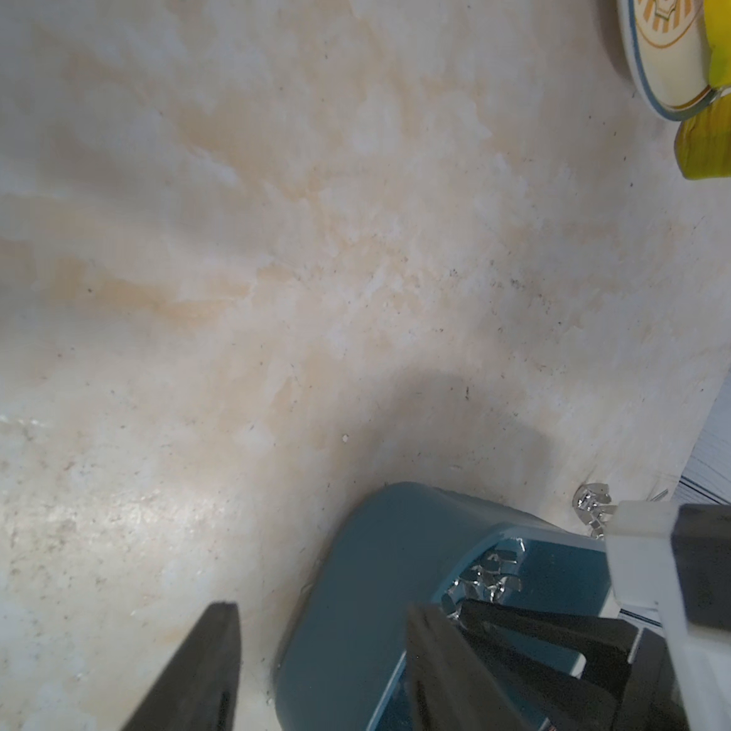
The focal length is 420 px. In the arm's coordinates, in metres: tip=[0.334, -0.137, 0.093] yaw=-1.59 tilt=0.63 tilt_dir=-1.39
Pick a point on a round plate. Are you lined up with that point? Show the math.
Round plate: at (662, 26)
Spot straight below the gripper: (183, 453)
Offset right in the image ~ 0.283 m
Offset up in the image ~ 0.165 m
Image right, in the arm's axes = (cos(yaw), sin(yaw)) = (cos(-1.59), sin(-1.59)) = (-0.019, -1.000)
Image up, in the arm's axes = (-sin(yaw), cos(yaw)) = (1.000, -0.019)
Move = offset right * image right + offset up * image up = 0.283 * (-0.019, -1.000) + 0.165 * (1.000, -0.019) = (0.160, -0.286) m
Target = tip + move = (0.334, -0.137) + (0.160, -0.286) = (0.494, -0.423) m
Distance to move = sqrt(0.160**2 + (-0.286)**2) = 0.328 m
Lined up (within 0.02 m)? 0.328 >= 0.02, so no
